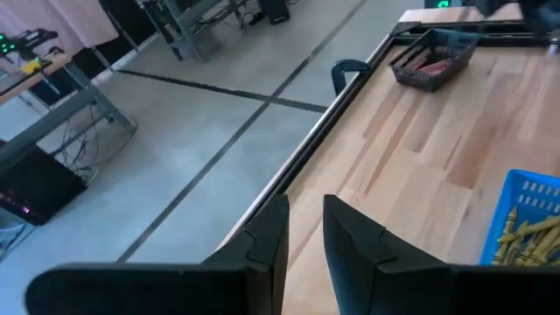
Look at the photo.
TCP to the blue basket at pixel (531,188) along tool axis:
9 in.
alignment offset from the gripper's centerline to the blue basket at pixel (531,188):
Right by 12 in, then down by 4 in.
